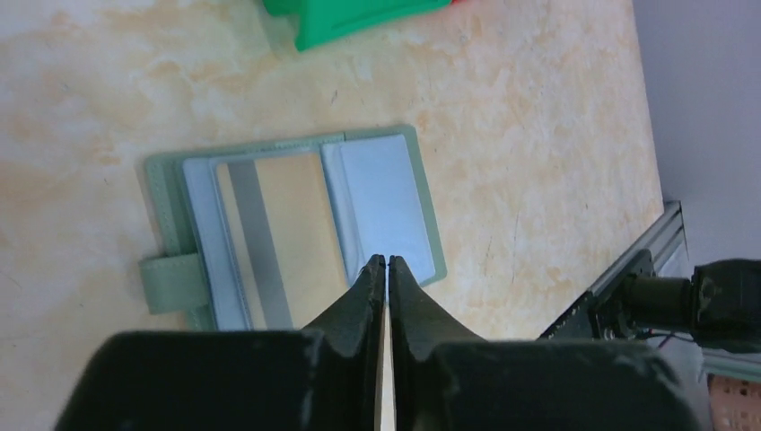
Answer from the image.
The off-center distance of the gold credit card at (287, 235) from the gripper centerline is 48 mm left.
